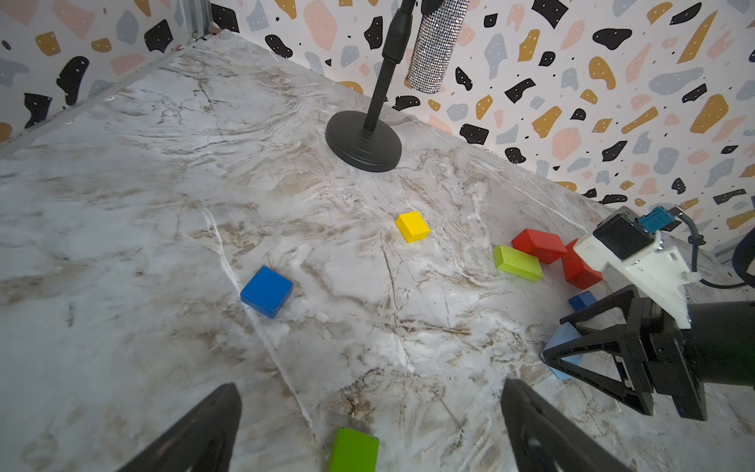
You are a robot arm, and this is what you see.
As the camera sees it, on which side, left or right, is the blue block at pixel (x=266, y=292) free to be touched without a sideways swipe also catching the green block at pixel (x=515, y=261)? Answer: Left
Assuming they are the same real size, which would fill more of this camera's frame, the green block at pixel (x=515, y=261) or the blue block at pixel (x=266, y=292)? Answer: The blue block
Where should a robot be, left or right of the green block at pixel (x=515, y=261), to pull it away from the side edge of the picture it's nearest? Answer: Left
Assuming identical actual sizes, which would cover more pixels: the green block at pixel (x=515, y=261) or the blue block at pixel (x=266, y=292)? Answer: The blue block
